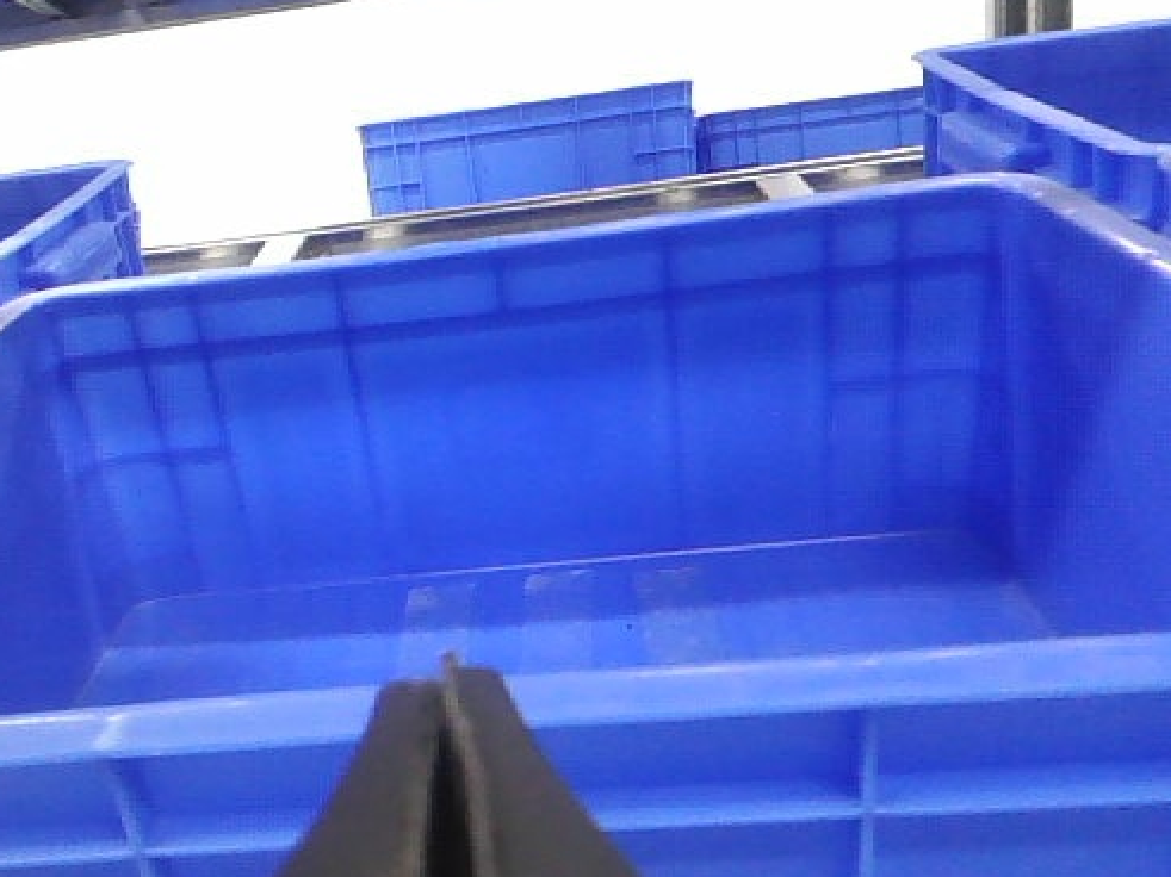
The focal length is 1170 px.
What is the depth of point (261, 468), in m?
0.543
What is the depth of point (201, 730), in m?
0.219
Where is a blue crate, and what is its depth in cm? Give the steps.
Location: (609, 137)
Edges: (368, 172), (692, 127)
Size in the image = sqrt((692 - 368)**2 + (172 - 127)**2) = 327 px
Physical size ~ 42.3 cm
Depth = focal length * physical size / size in the image = 1170 * 42.3 / 327 = 151.3 cm
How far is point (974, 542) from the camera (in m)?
0.517
